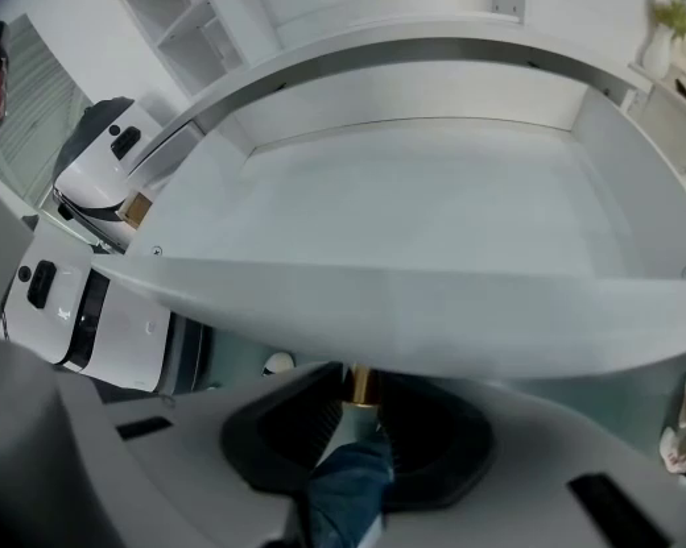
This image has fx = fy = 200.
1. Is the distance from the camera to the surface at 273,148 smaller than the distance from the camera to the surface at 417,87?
Nope
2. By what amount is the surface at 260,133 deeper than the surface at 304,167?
The surface at 260,133 is 3.6 centimetres farther back.
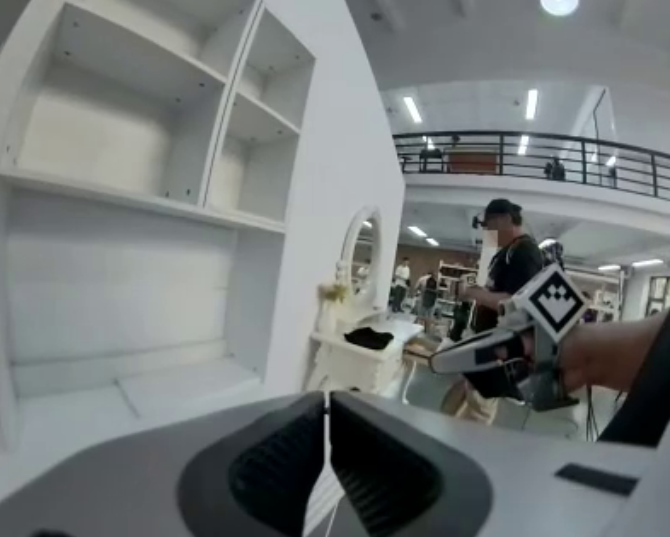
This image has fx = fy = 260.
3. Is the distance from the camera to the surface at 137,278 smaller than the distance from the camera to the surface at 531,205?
Yep
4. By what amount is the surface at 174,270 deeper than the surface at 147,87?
The surface at 174,270 is 22.2 centimetres farther back.
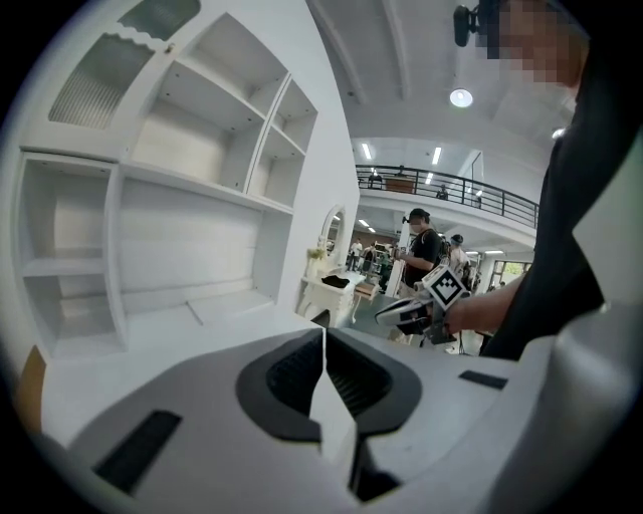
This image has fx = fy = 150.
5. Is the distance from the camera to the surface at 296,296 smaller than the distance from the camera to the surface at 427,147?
Yep
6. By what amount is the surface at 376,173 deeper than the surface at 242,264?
The surface at 376,173 is 349.6 centimetres farther back.
